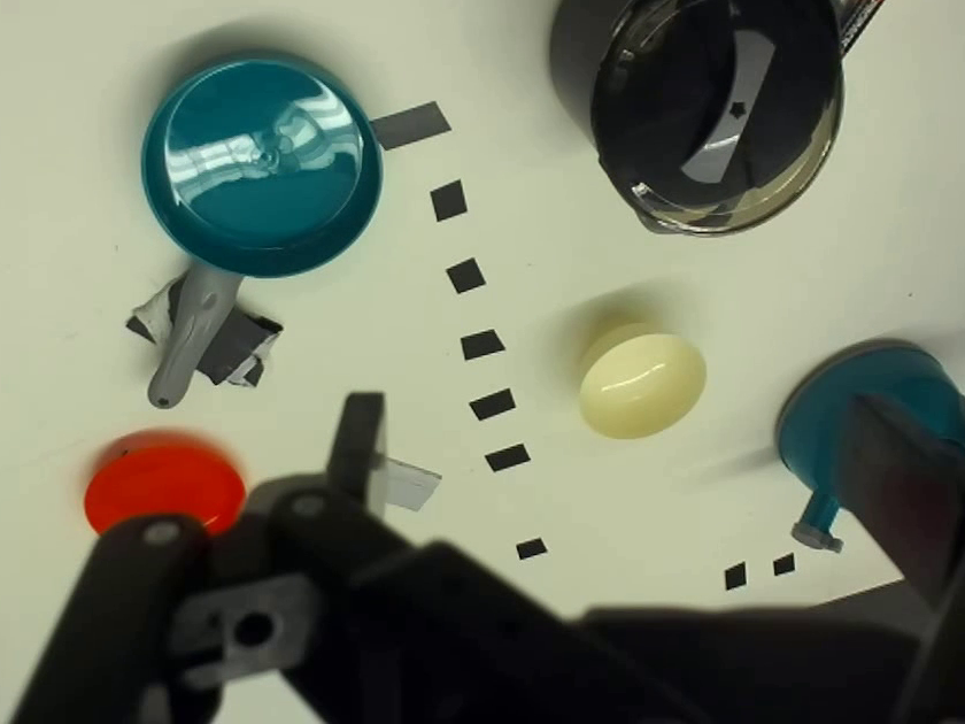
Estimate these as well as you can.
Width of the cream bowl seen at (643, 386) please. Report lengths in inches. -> approx. 3.0 in
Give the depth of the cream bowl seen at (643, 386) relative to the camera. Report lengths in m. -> approx. 0.527 m
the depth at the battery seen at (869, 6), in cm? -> approx. 42.9 cm
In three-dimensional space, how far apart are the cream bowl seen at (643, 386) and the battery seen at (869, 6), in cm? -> approx. 24.2 cm
